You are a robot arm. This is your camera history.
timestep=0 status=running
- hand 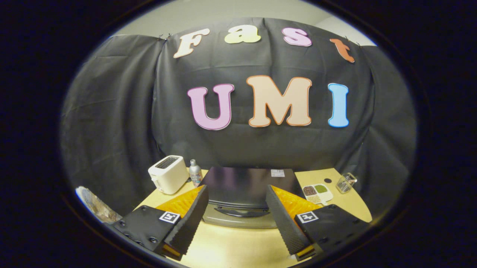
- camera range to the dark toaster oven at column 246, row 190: 33 cm
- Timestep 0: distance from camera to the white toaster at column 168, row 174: 48 cm
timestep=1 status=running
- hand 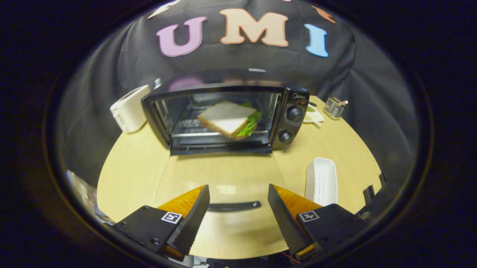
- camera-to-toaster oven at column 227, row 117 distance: 26 cm
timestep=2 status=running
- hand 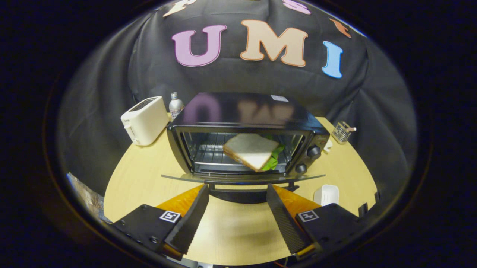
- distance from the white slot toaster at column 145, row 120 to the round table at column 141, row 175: 23 cm
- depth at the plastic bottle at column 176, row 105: 40 cm
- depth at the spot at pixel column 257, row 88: 59 cm
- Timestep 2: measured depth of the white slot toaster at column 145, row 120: 35 cm
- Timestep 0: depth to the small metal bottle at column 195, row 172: 53 cm
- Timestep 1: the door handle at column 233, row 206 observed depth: 20 cm
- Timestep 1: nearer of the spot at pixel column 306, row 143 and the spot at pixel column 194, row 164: the spot at pixel column 194, row 164
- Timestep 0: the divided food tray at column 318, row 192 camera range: 47 cm
